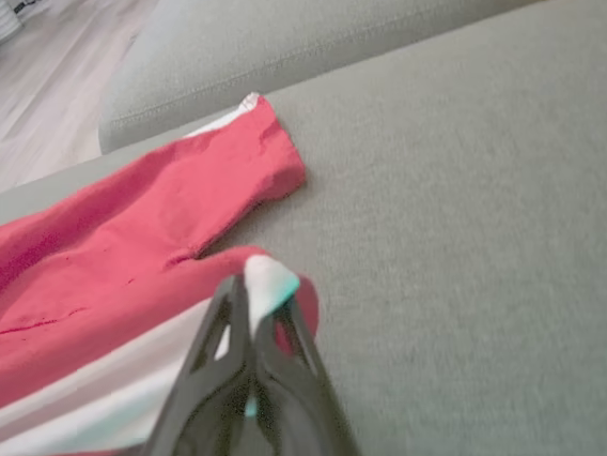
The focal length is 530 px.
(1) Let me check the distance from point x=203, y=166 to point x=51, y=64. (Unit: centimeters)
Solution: 229.7 centimetres
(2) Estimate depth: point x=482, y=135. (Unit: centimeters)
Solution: 31.7 centimetres
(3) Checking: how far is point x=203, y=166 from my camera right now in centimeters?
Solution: 36.4 centimetres
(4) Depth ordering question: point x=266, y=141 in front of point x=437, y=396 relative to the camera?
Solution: No
